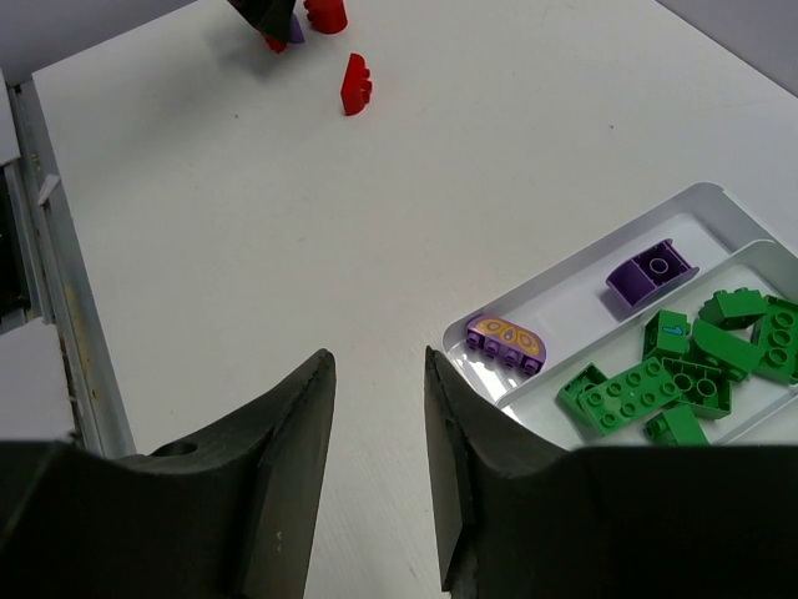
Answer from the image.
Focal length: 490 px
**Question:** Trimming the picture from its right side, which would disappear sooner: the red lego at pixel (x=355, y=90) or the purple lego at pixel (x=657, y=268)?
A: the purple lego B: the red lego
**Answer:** A

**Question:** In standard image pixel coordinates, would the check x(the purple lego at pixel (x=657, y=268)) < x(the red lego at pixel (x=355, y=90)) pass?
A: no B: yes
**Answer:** A

